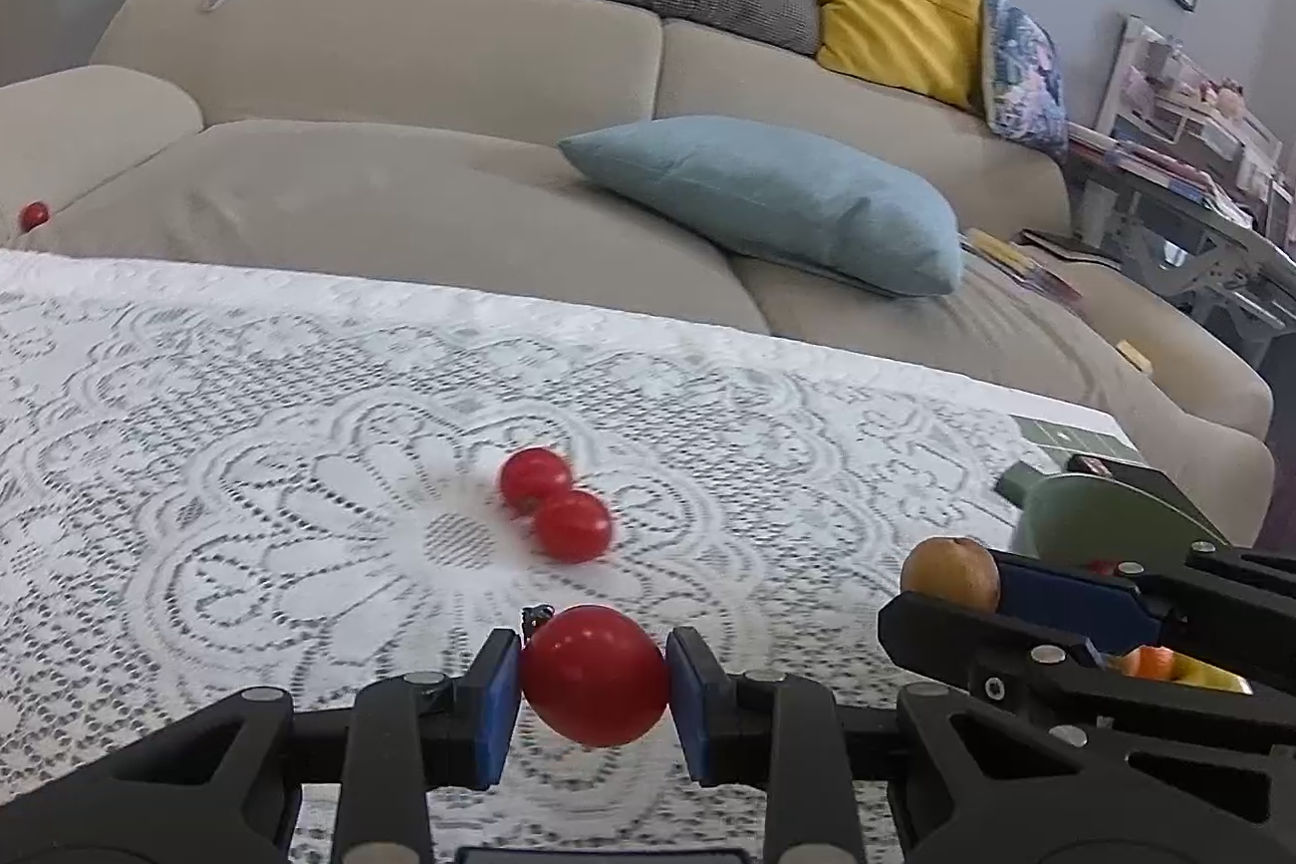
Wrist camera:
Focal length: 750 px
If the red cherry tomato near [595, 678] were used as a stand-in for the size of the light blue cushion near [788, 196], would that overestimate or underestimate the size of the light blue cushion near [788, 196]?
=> Underestimate.
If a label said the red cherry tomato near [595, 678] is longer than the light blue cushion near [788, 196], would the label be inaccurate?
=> Yes.
